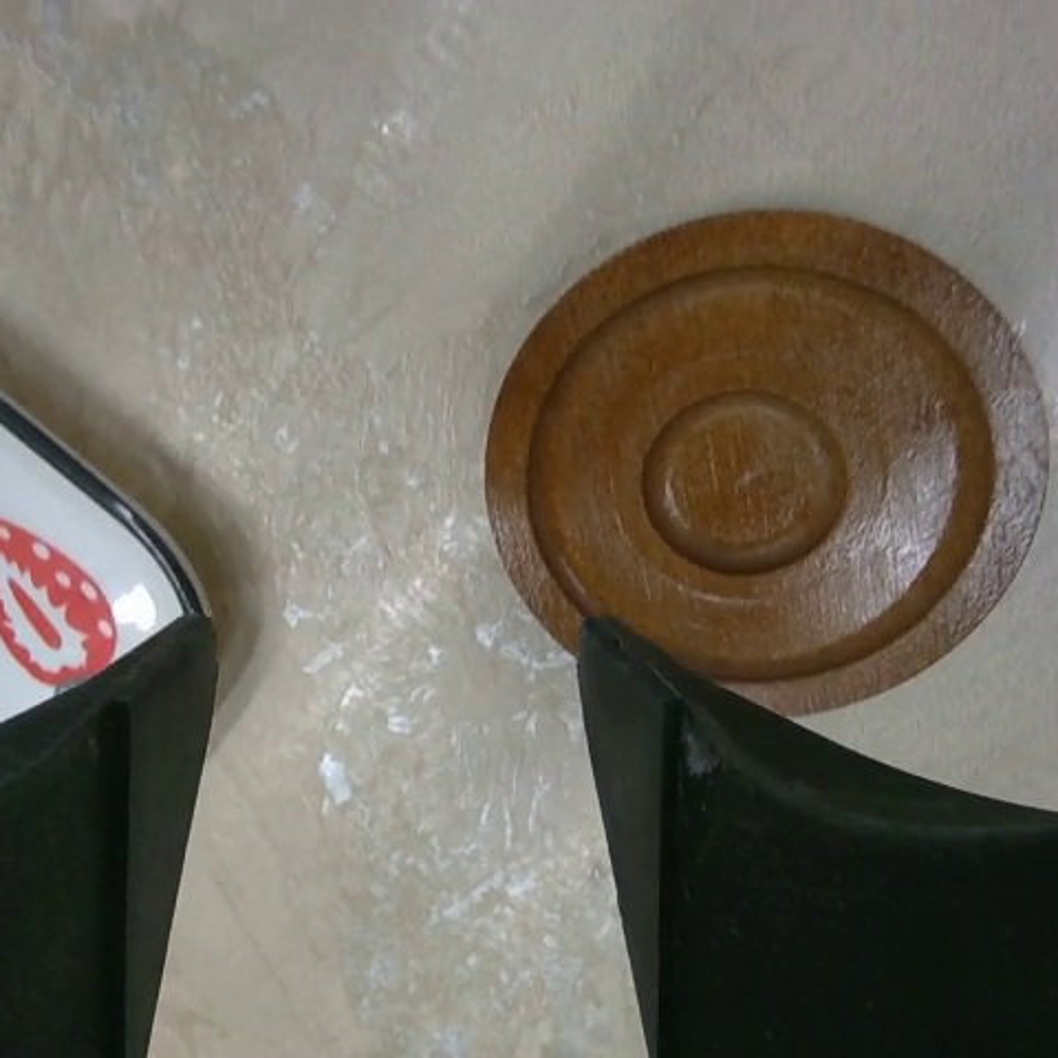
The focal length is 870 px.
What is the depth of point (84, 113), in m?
0.21
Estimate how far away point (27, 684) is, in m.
0.28
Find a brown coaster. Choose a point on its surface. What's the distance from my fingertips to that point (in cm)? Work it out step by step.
Where the fingertips would meet: pixel (395, 632), depth ≈ 15.0 cm
Brown coaster: pixel (768, 452), depth ≈ 18.0 cm
Forward = object depth - fingertip depth = 18.0 - 15.0 = 3.0 cm
Right of the fingertips ≈ 7.8 cm
Down from the fingertips ≈ -3.4 cm
Distance = sqrt(forward^2 + right^2 + down^2) = sqrt(3.0^2 + 7.8^2 + (-3.4)^2) = 9.0 cm
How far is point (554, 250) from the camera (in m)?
0.19
